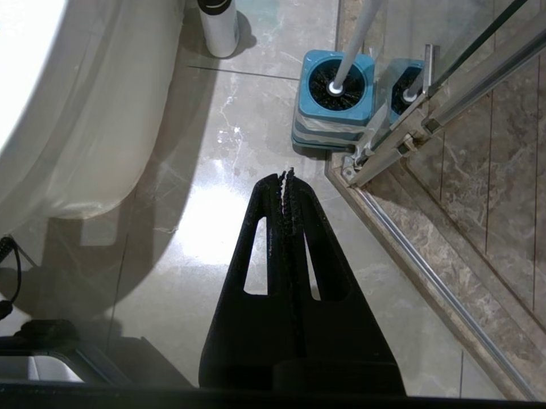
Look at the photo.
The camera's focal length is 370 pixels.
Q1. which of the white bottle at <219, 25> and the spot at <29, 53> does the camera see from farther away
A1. The white bottle at <219, 25>

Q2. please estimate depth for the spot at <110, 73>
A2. 41.5 cm

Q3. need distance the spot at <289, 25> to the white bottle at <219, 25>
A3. 17.5 cm

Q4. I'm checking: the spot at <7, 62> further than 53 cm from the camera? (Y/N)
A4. N

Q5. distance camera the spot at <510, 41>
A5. 24.2 cm

